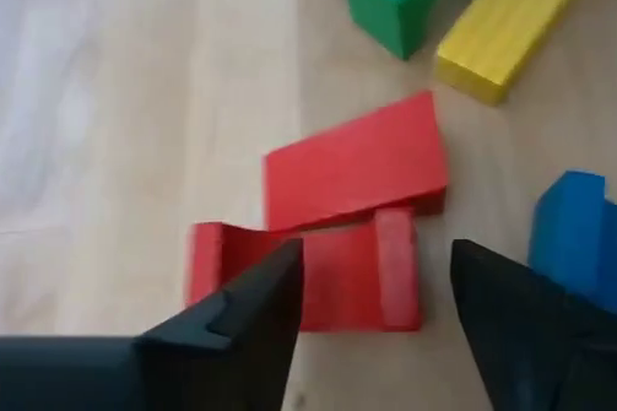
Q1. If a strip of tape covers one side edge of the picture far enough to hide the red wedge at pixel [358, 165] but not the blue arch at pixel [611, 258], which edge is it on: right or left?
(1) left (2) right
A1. (1) left

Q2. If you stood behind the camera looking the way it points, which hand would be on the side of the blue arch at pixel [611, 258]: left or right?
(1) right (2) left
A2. (1) right

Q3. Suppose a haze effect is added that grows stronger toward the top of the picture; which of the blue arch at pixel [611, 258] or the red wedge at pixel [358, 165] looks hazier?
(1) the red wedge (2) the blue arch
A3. (1) the red wedge

